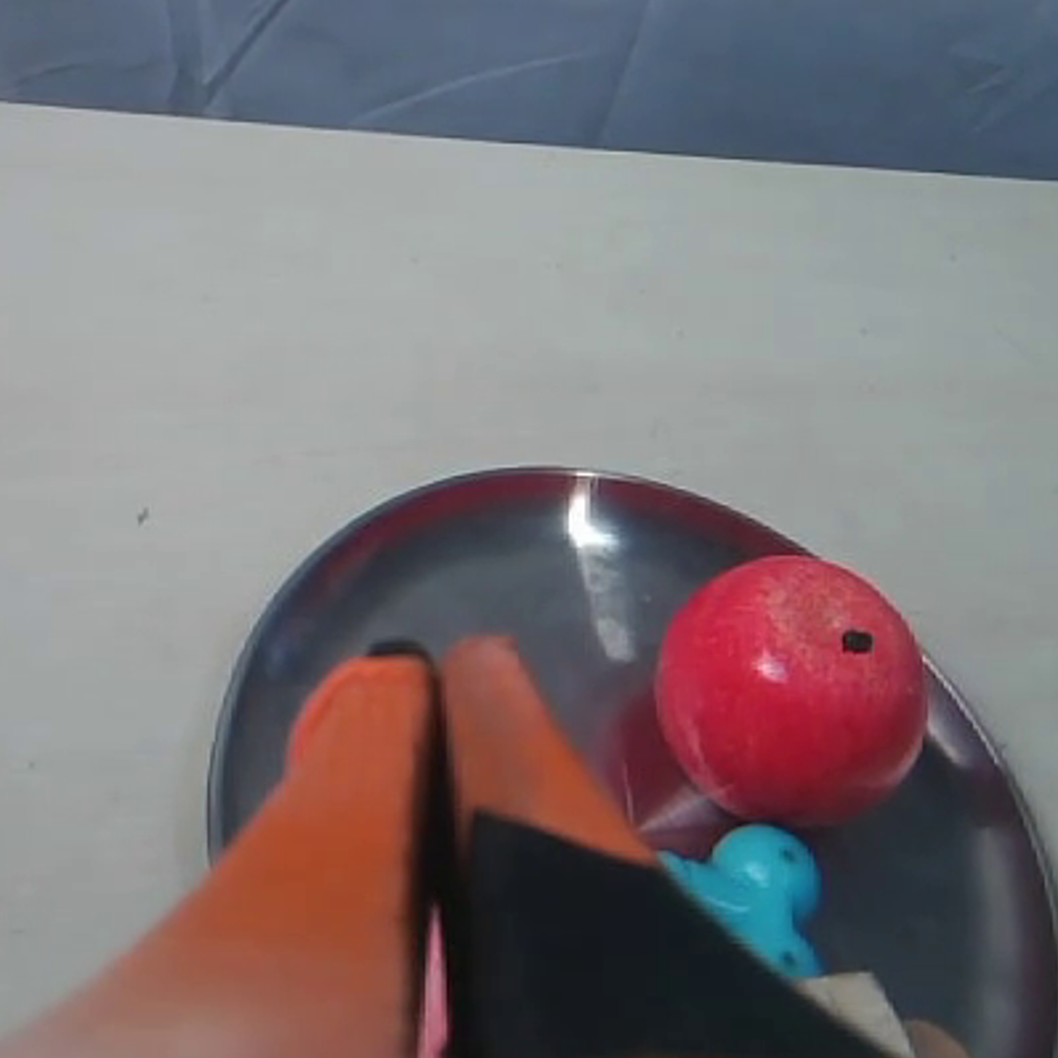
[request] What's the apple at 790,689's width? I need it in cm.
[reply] 7.7
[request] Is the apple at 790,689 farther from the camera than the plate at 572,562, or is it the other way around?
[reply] plate
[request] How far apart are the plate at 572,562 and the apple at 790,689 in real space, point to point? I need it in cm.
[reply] 10.7
